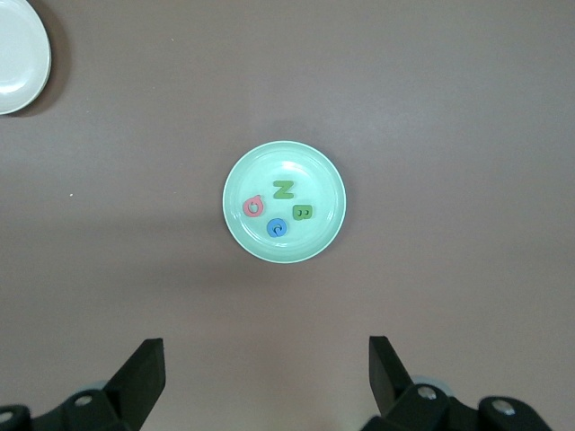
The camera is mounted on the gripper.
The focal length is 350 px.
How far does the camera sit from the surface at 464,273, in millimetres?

593 millimetres.

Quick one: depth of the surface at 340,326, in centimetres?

61.4 centimetres.

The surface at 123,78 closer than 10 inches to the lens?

No.

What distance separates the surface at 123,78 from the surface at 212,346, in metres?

0.482 metres.

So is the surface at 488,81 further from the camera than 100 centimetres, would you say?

No.

